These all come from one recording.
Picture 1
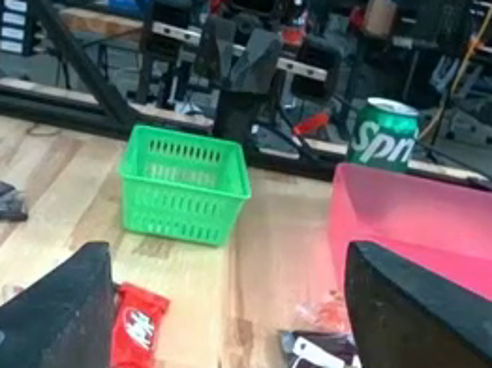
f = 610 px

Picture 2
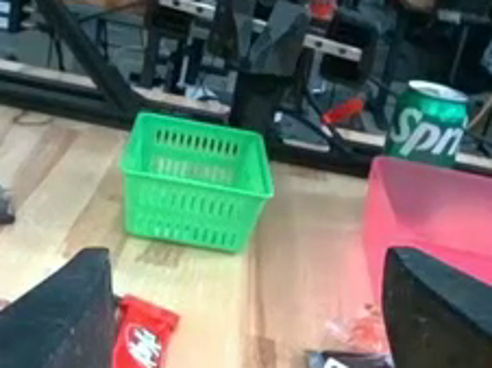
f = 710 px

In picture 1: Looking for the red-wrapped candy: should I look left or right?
left
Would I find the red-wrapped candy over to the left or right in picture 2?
left
